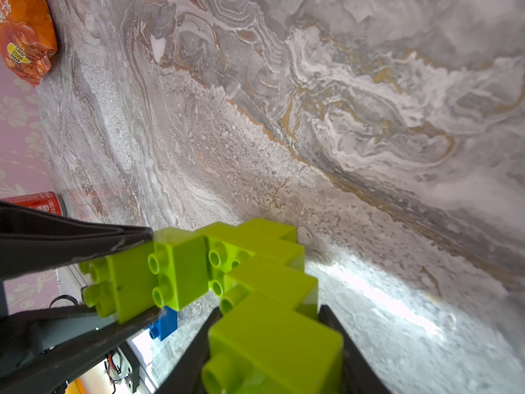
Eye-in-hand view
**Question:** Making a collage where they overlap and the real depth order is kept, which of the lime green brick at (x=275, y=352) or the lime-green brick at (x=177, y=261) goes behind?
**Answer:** The lime-green brick.

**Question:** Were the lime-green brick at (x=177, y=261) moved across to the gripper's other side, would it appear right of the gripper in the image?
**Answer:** Yes.

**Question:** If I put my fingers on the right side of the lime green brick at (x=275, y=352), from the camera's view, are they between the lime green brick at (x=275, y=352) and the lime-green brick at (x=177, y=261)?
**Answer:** No.

